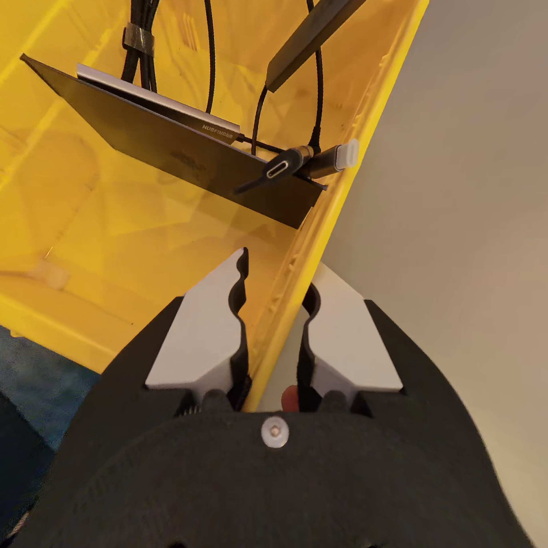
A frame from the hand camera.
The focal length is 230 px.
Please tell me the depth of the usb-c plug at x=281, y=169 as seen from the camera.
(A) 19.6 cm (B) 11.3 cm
(B) 11.3 cm
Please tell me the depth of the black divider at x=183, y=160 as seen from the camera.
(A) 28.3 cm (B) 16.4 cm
(B) 16.4 cm
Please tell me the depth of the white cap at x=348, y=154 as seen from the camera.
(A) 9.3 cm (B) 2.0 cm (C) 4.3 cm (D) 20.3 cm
(A) 9.3 cm
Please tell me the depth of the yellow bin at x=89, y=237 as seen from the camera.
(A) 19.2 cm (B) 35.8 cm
(A) 19.2 cm
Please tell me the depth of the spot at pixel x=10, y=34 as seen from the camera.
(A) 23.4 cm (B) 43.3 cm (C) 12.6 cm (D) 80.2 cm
(C) 12.6 cm
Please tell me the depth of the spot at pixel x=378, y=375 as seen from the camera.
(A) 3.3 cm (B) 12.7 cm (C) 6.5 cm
(C) 6.5 cm
